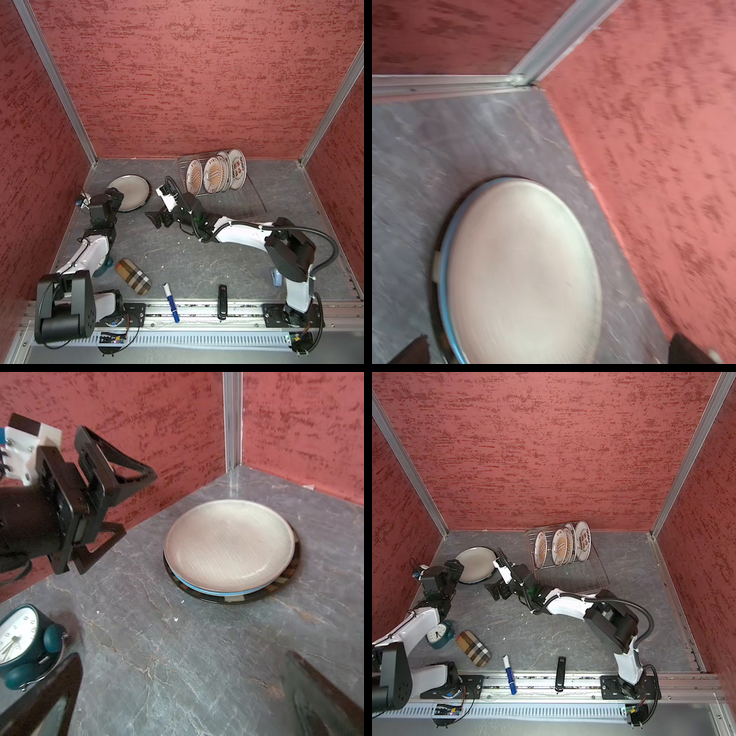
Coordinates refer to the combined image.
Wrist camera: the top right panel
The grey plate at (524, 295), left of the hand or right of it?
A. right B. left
B
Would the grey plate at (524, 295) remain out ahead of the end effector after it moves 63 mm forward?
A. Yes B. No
A
